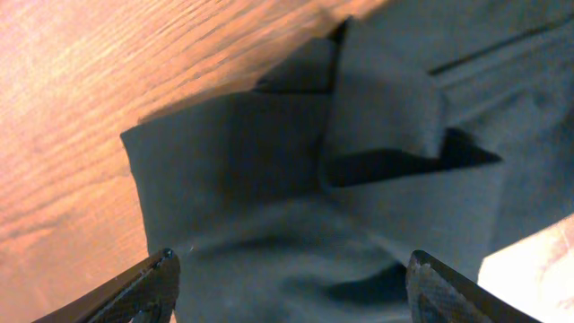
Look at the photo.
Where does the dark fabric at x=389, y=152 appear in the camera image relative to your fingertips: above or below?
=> The dark fabric at x=389, y=152 appears above the fingertips in the camera image.
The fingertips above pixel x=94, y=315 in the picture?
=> Yes.
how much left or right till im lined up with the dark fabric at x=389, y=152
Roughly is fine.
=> Close to 70 mm to the right.
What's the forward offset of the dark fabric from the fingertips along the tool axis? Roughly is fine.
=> Roughly 114 mm.
